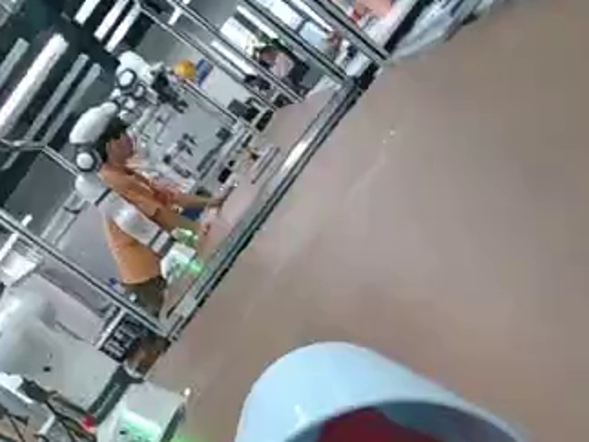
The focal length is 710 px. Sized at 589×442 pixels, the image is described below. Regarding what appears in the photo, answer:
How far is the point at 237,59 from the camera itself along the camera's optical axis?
16.088 ft

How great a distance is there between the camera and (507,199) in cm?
70.3

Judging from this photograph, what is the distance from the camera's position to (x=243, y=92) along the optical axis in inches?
206.89

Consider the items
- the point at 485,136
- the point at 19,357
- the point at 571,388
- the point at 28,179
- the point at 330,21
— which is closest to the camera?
the point at 571,388

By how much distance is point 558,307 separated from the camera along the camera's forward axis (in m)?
0.50

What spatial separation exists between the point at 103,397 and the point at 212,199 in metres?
2.33

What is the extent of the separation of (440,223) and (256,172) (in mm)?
2489

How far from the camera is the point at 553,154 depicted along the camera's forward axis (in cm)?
68.4

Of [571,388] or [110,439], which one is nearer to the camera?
[571,388]

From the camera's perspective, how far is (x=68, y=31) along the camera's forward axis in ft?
4.09

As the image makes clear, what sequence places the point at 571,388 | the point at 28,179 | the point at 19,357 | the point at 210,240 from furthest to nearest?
the point at 28,179 > the point at 210,240 > the point at 19,357 > the point at 571,388

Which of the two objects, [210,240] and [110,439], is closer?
[110,439]

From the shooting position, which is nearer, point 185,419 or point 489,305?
point 489,305

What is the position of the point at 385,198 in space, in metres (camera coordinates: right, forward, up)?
(0.140, 1.105, 0.033)

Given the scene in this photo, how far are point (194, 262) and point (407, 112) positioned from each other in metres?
1.87

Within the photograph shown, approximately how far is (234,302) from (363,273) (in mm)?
756

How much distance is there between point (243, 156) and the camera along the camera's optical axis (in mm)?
4256

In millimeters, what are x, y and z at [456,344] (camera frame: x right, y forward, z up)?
(136, 590, -104)

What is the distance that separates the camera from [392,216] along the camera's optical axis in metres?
1.00

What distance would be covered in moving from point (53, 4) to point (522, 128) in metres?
0.81

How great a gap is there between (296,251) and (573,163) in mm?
831

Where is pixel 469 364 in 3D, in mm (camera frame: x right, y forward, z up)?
(137, 550, -113)

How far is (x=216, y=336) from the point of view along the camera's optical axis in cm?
156.0
